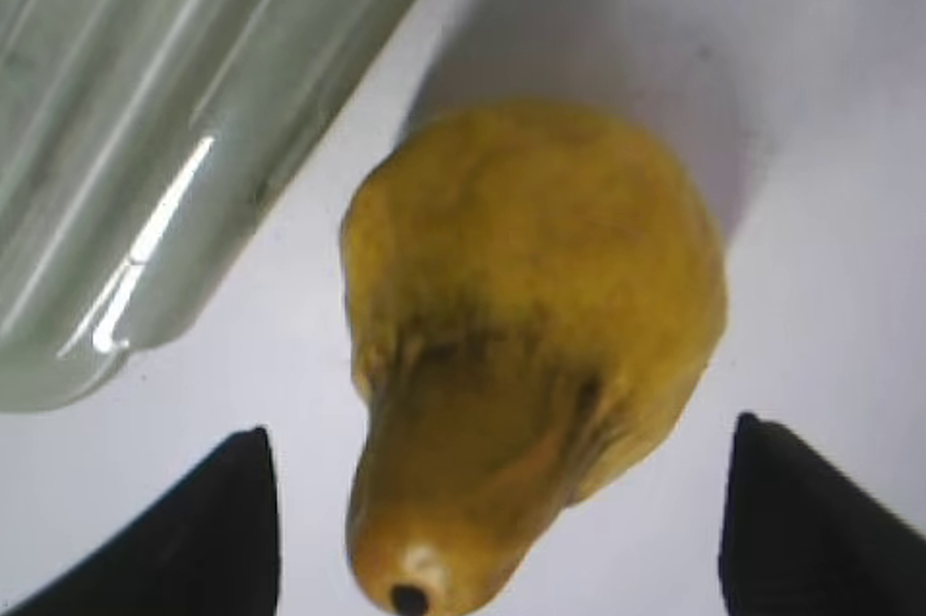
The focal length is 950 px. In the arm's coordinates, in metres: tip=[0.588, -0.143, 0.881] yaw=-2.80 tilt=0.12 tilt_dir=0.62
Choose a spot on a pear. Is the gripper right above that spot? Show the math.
Pear: pixel (543, 289)
Going straight down, the gripper lands at: (499, 486)
Error right in the image ≈ 0.004 m
Error up in the image ≈ 0.017 m
Image right, in the arm's axes = (cos(yaw), sin(yaw)) = (cos(-2.80), sin(-2.80)) = (-0.942, -0.335)
Image up, in the arm's axes = (-sin(yaw), cos(yaw)) = (0.335, -0.942)
Move = error right × image right + error up × image up = 0.004 × (-0.942, -0.335) + 0.017 × (0.335, -0.942) = (0.002, -0.017) m
Goal = tip + move = (0.588, -0.143) + (0.002, -0.017) = (0.590, -0.160) m
Length of the move = √(0.002² + (-0.017)²) = 0.017 m
Lined up (within 0.02 m)? 0.017 < 0.02, so yes
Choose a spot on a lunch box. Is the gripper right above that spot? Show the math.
Lunch box: pixel (97, 113)
Going straight down, the gripper lands at: (499, 486)
Error right in the image ≈ -0.059 m
Error up in the image ≈ 0.039 m
Image right, in the arm's axes = (cos(yaw), sin(yaw)) = (cos(-2.80), sin(-2.80)) = (-0.942, -0.335)
Image up, in the arm's axes = (-sin(yaw), cos(yaw)) = (0.335, -0.942)
Move = error right × image right + error up × image up = -0.059 × (-0.942, -0.335) + 0.039 × (0.335, -0.942) = (0.069, -0.017) m
Goal = tip + move = (0.588, -0.143) + (0.069, -0.017) = (0.657, -0.160) m
Length of the move = √(0.069² + (-0.017)²) = 0.071 m
Lined up (within 0.02 m)? 0.071 ≥ 0.02, so no
